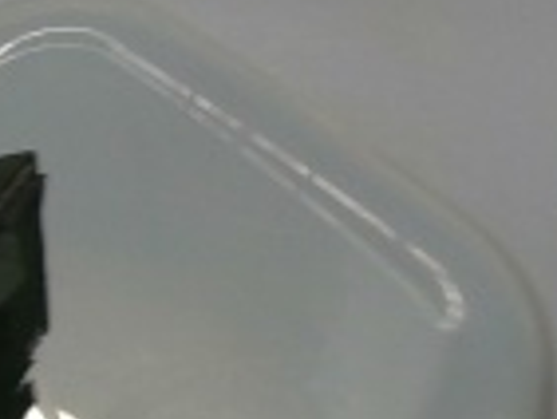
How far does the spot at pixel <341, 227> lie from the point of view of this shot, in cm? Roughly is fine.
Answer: 21 cm
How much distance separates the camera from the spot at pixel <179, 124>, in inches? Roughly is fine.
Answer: 9 in
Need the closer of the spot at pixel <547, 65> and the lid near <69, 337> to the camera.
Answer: The lid near <69, 337>
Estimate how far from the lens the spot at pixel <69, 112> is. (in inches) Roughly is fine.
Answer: 9 in
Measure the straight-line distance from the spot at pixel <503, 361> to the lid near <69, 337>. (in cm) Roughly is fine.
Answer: 10 cm
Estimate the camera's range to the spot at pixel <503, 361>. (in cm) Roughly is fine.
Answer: 19 cm
